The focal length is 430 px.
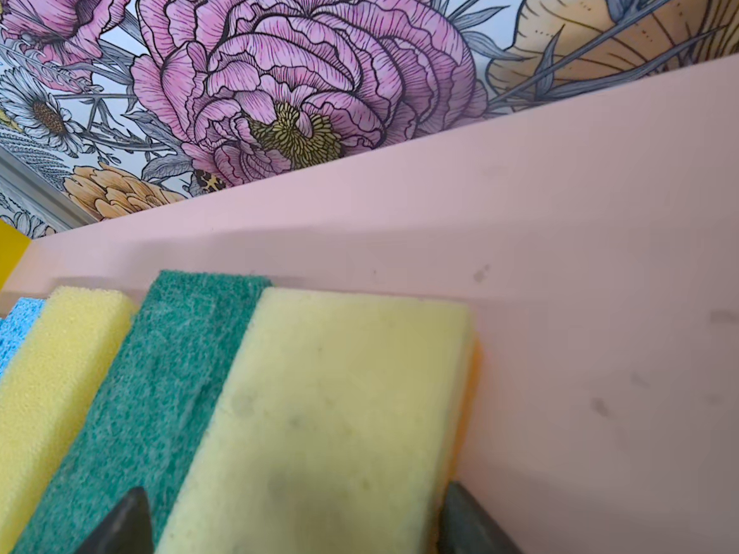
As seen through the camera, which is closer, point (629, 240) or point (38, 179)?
point (629, 240)

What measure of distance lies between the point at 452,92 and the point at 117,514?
1.134 feet

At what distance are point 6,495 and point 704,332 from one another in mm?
220

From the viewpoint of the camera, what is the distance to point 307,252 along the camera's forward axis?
0.571 ft

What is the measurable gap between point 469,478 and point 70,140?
611 millimetres

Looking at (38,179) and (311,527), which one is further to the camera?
(38,179)

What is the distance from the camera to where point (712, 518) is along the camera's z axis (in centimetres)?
9.5

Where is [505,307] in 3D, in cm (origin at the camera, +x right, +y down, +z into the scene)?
(3.7, 0.8, 13.0)

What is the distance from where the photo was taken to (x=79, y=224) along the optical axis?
0.65m

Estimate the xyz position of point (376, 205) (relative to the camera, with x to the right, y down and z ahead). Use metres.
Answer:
(0.001, -0.026, 0.171)

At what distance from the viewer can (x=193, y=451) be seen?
0.406ft

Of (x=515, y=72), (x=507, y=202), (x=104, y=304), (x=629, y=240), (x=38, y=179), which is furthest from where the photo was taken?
(x=38, y=179)

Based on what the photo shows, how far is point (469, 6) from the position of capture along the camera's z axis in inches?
11.56

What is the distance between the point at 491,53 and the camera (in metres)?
0.32

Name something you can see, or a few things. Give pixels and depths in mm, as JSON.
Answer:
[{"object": "pale yellow sponge", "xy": [323, 422], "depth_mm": 111}]

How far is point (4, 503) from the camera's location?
13.8cm

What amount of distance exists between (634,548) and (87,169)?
0.67 metres

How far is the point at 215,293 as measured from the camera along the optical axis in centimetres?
15.5
